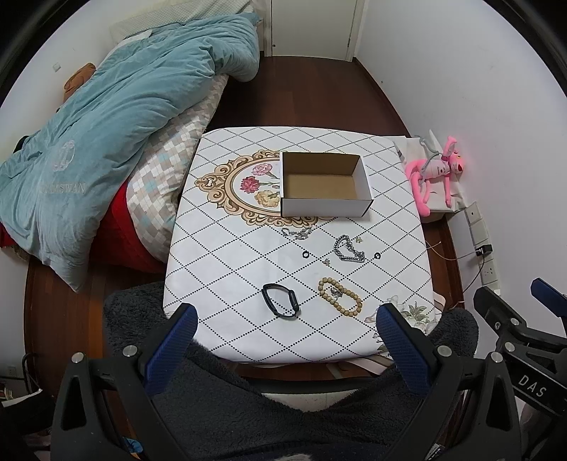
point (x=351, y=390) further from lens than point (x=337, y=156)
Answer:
nope
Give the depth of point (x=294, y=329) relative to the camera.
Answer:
Seen from the camera, point (x=294, y=329) lies at a depth of 368 mm.
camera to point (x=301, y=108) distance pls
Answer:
From where the picture was taken, point (x=301, y=108) is about 1273 mm away.
